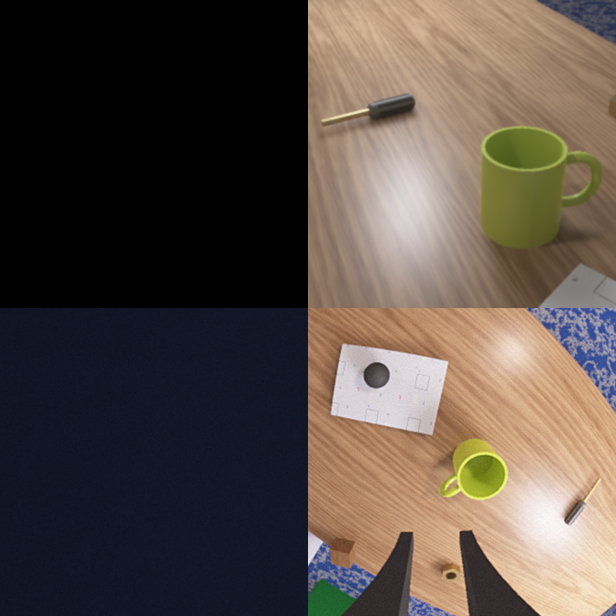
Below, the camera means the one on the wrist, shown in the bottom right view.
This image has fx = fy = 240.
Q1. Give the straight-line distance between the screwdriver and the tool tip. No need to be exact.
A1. I estimate 0.43m.

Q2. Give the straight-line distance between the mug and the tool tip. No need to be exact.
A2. I estimate 0.30m.

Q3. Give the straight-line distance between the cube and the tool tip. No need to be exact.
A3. I estimate 0.38m.

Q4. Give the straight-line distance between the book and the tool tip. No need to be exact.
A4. I estimate 0.28m.

